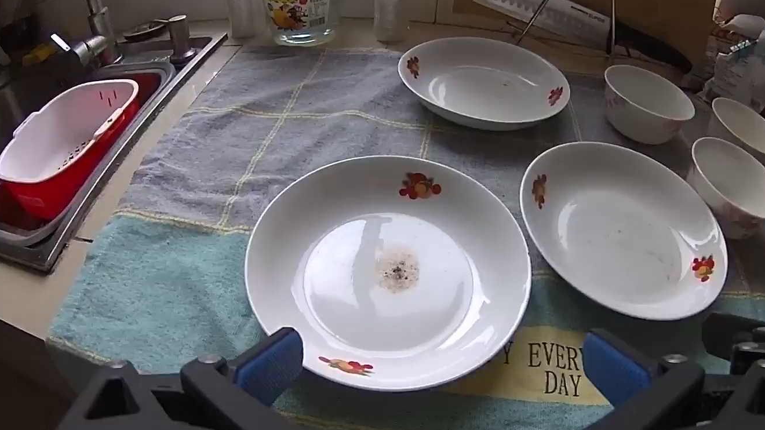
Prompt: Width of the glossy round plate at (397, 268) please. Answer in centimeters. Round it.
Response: About 18 cm.

